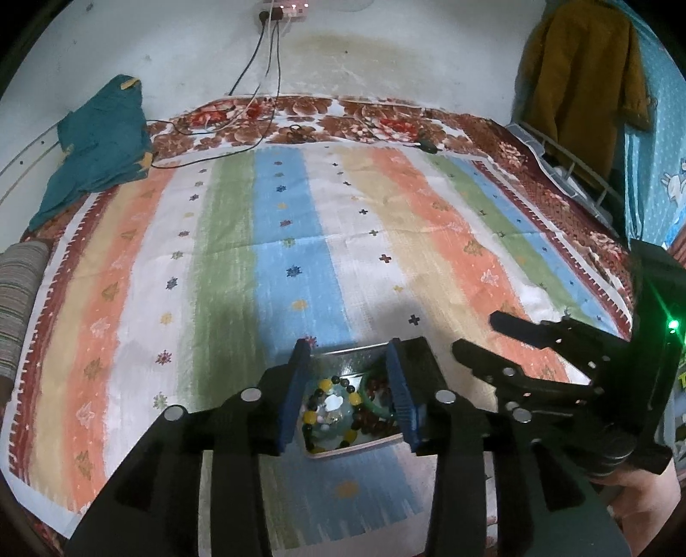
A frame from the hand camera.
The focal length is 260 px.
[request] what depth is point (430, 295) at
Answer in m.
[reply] around 0.377 m
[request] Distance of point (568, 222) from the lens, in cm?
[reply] around 66.0 cm
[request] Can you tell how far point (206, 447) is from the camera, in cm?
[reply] around 6.5 cm
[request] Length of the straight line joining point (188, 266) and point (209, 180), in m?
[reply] around 0.269 m
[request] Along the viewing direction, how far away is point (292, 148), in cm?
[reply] around 64.4 cm
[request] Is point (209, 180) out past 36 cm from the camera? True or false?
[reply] true
